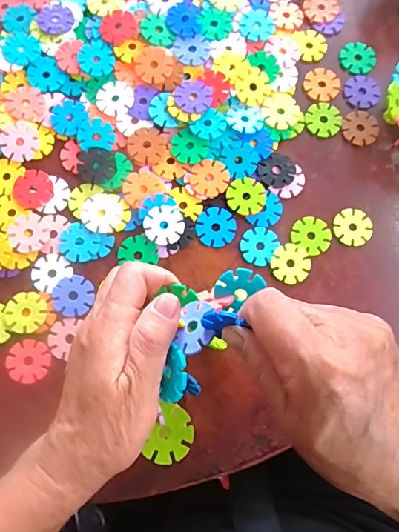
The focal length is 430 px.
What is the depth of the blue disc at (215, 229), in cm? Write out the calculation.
Endpoints: (215, 206), (215, 248)
Real span ≈ 3.4 cm
Span in pixels = 248 − 206 = 42 px
Depth = focal length × real span ÷ span in pixels = 430 × 3.4 ÷ 42 = 34.8 cm
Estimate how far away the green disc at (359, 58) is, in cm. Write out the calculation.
Endpoints: (338, 58), (376, 58)
Real span ≈ 3.5 cm
Span in pixels = 376 − 338 = 38 px
Depth = focal length × real span ÷ span in pixels = 430 × 3.5 ÷ 38 = 39.6 cm
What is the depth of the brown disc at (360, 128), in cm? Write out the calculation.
Endpoints: (341, 128), (380, 128)
Real span ≈ 3.4 cm
Span in pixels = 380 − 341 = 39 px
Depth = focal length × real span ÷ span in pixels = 430 × 3.4 ÷ 39 = 37.5 cm
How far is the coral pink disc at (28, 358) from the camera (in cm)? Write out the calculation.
Endpoints: (4, 361), (51, 361)
Real span ≈ 3.5 cm
Span in pixels = 51 − 4 = 47 px
Depth = focal length × real span ÷ span in pixels = 430 × 3.5 ÷ 47 = 32.0 cm
